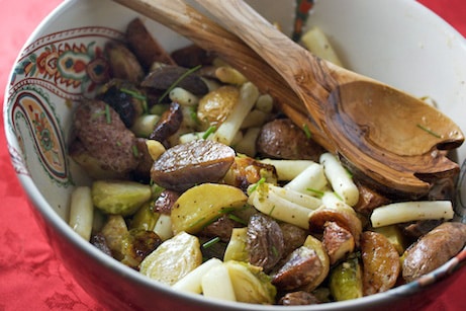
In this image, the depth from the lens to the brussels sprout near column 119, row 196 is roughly 58.7 cm.
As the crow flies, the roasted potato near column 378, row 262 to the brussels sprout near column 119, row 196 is 15.8 cm.
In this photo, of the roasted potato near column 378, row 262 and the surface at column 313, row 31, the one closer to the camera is the roasted potato near column 378, row 262.
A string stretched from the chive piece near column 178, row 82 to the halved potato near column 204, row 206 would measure 11.5 cm.
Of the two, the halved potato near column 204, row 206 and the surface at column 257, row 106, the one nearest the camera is the halved potato near column 204, row 206.
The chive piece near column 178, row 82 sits 64.9 cm from the camera.
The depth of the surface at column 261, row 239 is 54.8 cm.
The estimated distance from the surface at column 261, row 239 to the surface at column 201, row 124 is 11.8 cm.
